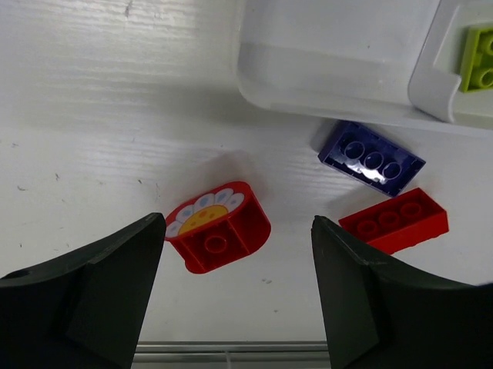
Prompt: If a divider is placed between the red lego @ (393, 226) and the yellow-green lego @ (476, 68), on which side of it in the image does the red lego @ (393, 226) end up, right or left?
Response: left

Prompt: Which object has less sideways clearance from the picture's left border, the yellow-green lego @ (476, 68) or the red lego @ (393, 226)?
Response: the red lego

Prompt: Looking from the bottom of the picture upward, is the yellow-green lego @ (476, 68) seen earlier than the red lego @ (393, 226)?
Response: no

